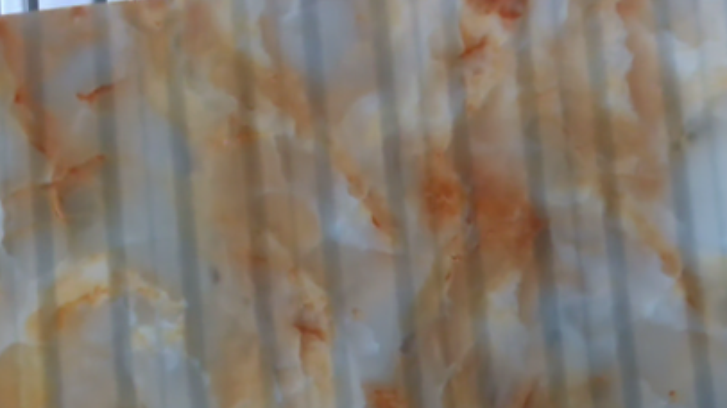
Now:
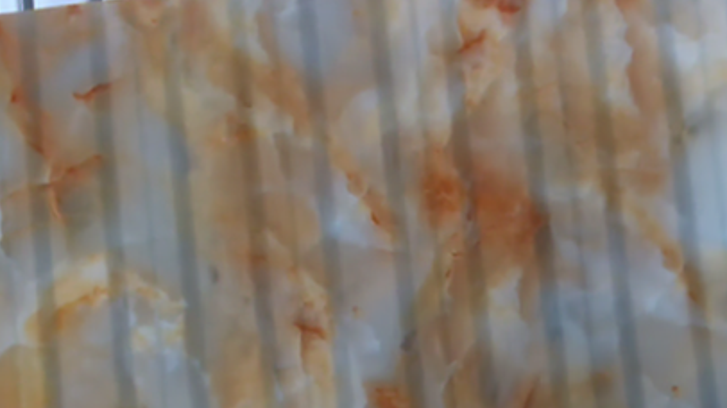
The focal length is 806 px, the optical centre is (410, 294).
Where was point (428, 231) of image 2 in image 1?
[428, 234]
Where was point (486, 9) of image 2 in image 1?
[487, 15]
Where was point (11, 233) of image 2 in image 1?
[13, 232]
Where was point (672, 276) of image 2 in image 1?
[670, 281]
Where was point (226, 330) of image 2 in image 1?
[226, 330]
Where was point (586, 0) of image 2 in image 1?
[587, 7]
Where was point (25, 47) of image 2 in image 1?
[30, 48]
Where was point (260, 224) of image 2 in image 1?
[261, 225]
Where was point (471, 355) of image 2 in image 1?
[470, 358]
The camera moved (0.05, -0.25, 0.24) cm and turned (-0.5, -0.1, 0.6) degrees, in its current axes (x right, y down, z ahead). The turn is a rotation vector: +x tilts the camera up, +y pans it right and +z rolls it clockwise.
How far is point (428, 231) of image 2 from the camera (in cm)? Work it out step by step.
In image 1: (428, 234)
Lens distortion: small
With the camera's turn undone = (428, 234) rotated by (0.5, 0.1, -0.6) degrees = (429, 227)
Disparity in y = 227 - 231 = -4 px, too small to triangulate
Depth ~ 44.9 cm
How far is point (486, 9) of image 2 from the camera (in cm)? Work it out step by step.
In image 1: (487, 15)
Lens distortion: small
With the camera's turn undone = (487, 15) rotated by (0.5, 0.1, -0.6) degrees = (486, 6)
Disparity in y = 6 - 9 = -3 px, too small to triangulate
Depth ~ 45.5 cm
